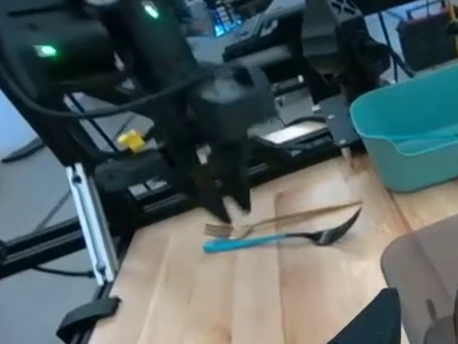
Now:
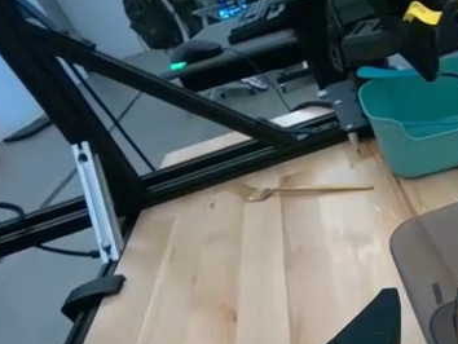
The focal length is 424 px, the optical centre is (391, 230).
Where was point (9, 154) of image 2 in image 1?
[7, 175]
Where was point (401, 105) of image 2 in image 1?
[393, 119]
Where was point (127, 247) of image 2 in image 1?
[122, 268]
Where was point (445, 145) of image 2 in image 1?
[437, 158]
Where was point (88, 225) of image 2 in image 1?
[83, 246]
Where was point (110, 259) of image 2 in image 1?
[105, 280]
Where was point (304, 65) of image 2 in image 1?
[300, 78]
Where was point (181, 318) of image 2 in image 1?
[176, 339]
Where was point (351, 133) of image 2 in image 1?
[344, 148]
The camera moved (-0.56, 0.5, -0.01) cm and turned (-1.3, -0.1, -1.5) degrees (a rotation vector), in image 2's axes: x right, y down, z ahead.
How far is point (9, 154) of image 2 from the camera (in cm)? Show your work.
In image 1: (7, 175)
Lens distortion: too large to triangulate
Depth by eye ~ 324.2 cm
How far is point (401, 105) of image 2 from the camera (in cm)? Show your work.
In image 1: (393, 119)
Lens distortion: small
Without the rotation = (393, 119) rotated by (1.3, 0.1, 1.5) degrees = (397, 109)
Shift in x = 397 - 401 = -4 px, too small to triangulate
Depth by eye ~ 53.9 cm
